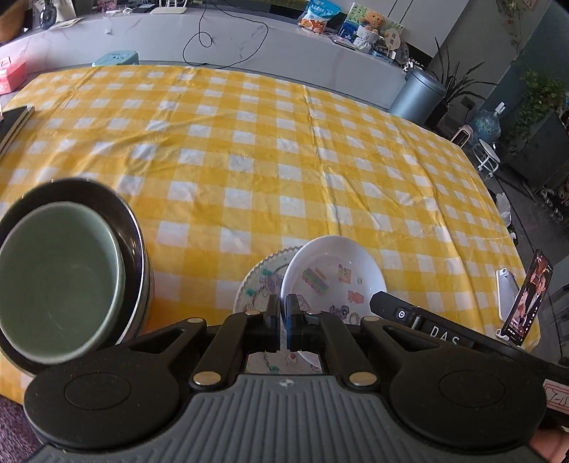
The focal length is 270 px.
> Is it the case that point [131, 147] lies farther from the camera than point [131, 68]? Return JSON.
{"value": false}
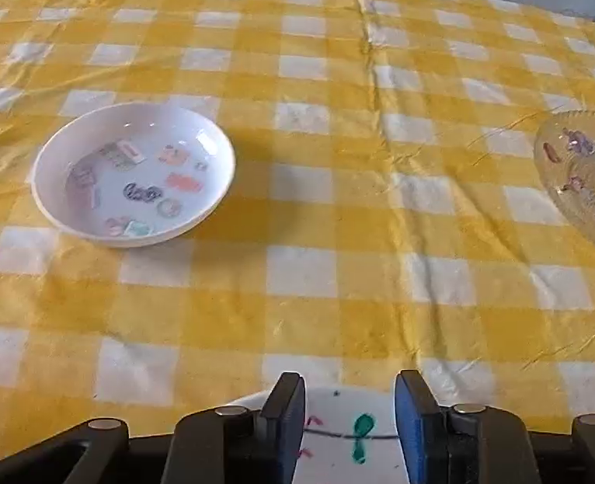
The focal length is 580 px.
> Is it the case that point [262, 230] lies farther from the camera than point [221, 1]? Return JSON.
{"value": false}
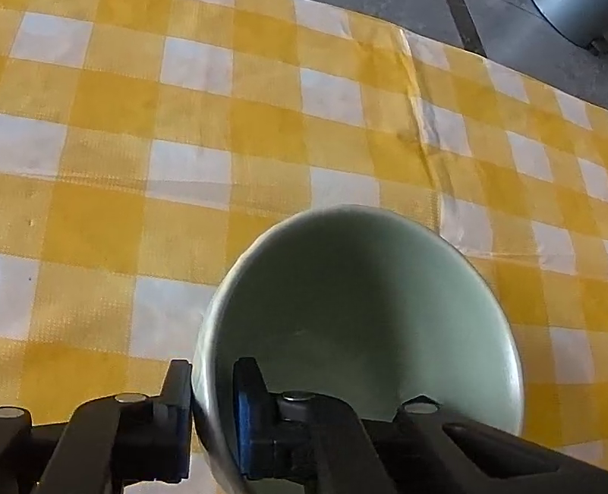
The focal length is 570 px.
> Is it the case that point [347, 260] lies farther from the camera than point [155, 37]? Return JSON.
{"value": false}
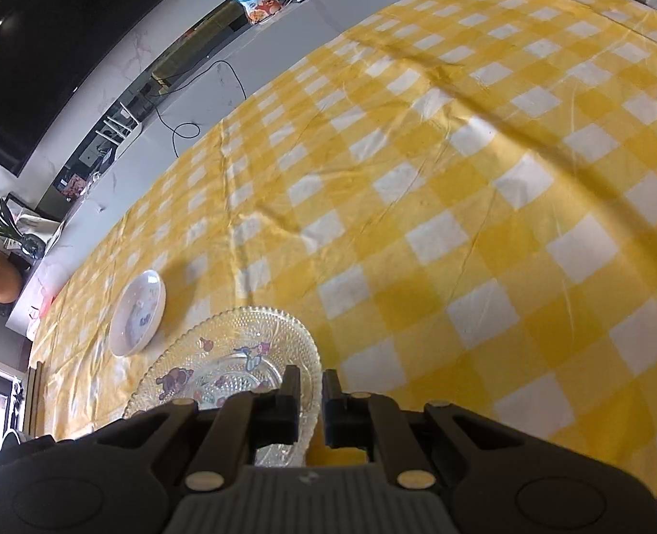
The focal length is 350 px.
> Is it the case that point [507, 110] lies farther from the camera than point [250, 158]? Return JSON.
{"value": false}
